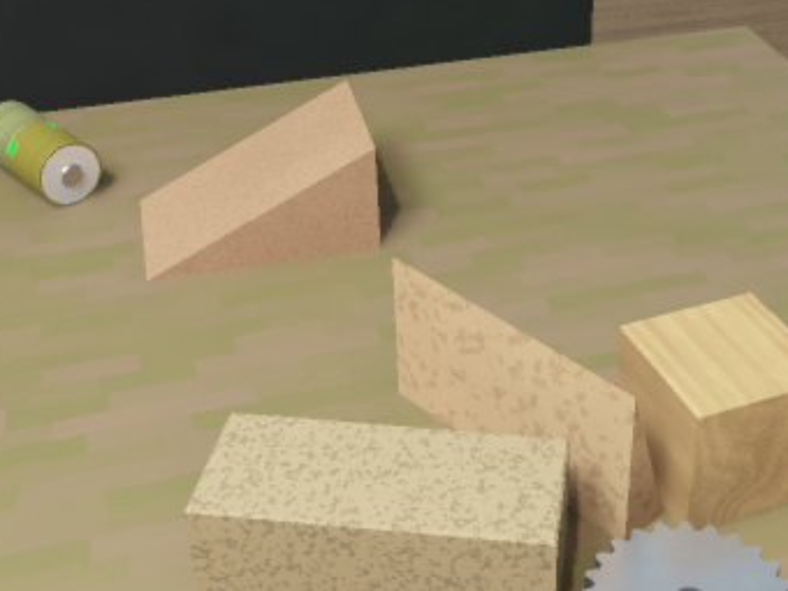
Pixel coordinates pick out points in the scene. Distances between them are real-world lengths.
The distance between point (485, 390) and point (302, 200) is 5 inches.
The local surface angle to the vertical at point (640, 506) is 0°.
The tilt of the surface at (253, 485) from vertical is 90°.
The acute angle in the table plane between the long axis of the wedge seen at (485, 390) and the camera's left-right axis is 49°.
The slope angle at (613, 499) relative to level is 90°.
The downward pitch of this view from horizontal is 34°.
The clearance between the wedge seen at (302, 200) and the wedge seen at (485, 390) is 3 inches.
